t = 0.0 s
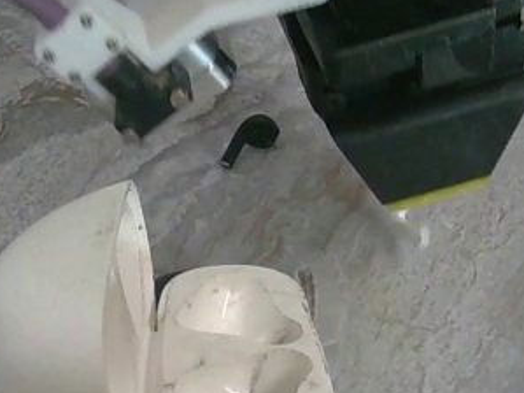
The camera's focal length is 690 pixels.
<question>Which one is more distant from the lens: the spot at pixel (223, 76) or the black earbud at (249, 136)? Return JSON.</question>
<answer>{"estimate": "black earbud at (249, 136)"}</answer>
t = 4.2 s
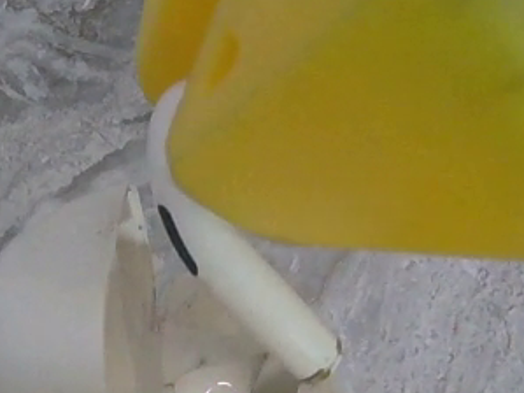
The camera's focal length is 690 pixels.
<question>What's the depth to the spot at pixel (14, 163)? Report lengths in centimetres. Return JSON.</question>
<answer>{"estimate_cm": 23.7}</answer>
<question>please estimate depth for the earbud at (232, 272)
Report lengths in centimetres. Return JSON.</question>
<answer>{"estimate_cm": 6.7}</answer>
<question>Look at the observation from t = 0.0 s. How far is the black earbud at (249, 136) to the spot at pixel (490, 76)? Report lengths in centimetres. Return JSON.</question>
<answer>{"estimate_cm": 13.8}</answer>
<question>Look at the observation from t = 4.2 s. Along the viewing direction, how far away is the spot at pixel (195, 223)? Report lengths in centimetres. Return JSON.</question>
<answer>{"estimate_cm": 6.5}</answer>
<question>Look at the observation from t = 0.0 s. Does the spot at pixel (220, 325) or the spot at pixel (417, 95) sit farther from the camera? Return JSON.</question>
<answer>{"estimate": "spot at pixel (417, 95)"}</answer>
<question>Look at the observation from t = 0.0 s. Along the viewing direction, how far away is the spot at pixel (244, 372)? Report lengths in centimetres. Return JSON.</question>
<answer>{"estimate_cm": 7.6}</answer>
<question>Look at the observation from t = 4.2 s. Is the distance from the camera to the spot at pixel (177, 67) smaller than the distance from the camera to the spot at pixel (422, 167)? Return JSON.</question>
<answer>{"estimate": false}</answer>
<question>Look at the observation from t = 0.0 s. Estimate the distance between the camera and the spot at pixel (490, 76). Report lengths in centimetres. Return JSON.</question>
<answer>{"estimate_cm": 19.8}</answer>
